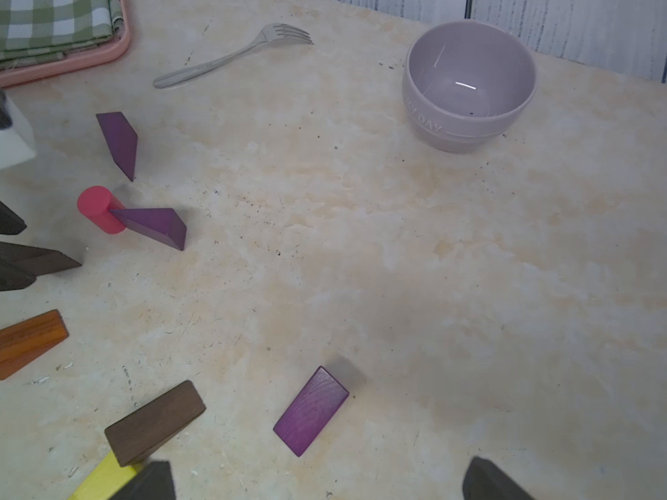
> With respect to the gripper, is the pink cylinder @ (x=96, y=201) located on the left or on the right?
Left.
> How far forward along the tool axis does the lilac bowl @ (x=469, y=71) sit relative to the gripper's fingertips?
29.6 centimetres.
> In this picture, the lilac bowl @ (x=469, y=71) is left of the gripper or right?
Right.
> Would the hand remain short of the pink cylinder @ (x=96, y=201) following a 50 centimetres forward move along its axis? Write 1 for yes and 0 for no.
0
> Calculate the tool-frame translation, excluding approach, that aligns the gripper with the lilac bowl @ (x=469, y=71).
Right 14.1 centimetres; up 13.3 centimetres.
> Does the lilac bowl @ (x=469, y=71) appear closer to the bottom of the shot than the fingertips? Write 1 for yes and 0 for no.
0.
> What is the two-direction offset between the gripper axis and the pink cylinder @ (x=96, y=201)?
Left 20.2 centimetres; up 3.3 centimetres.
